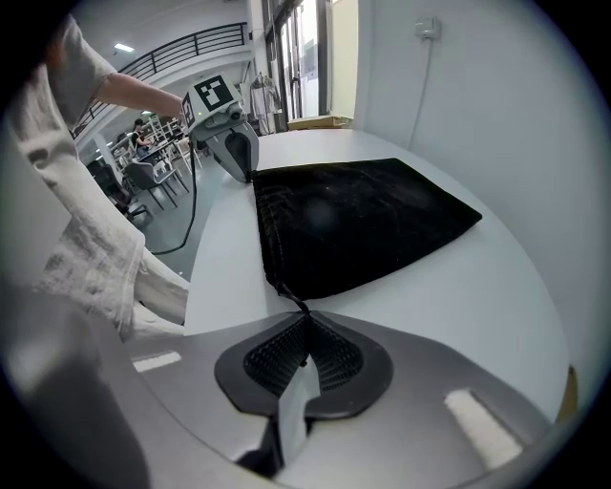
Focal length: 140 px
The vector from the surface at [413, 319] to the surface at [383, 281] has a length of 46 mm.
In camera coordinates, the surface at [419, 281] has a depth of 124 mm.
The depth of the surface at [195, 270] is 143 mm.
The additional distance from the camera to the surface at [307, 162], beyond the surface at [383, 281], is 184 mm.
